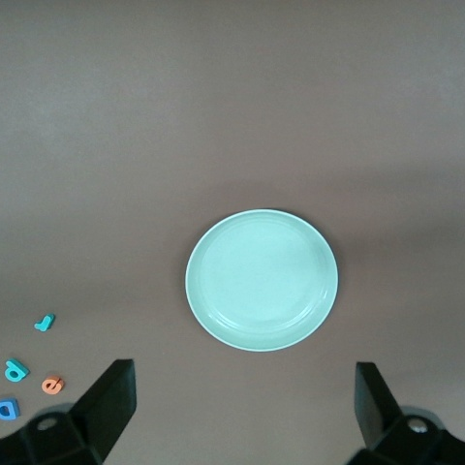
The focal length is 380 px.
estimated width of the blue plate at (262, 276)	7.8 in
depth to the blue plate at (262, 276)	19.9 in
